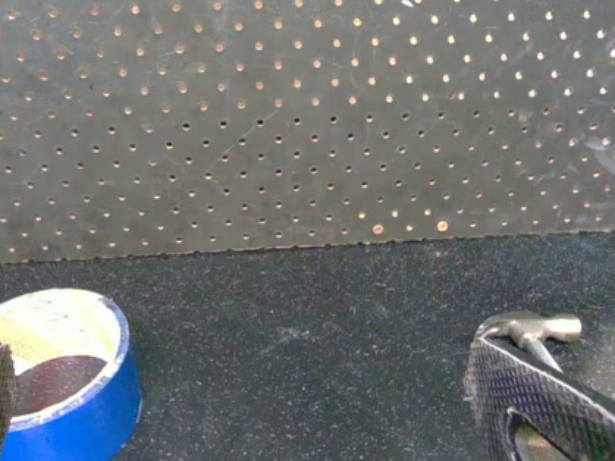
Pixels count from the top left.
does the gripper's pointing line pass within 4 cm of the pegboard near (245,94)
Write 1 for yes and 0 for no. 1
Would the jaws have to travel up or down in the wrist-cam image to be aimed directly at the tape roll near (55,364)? That's a move down.
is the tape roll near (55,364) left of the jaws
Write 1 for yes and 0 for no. 1
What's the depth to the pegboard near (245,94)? Around 31.8 cm.
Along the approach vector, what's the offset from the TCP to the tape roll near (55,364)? Looks like 13.2 cm.
